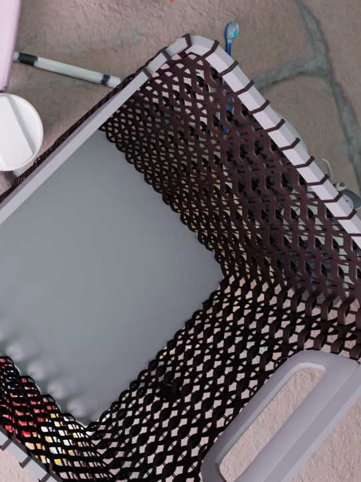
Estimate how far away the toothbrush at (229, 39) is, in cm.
70.7
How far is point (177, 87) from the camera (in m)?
0.65
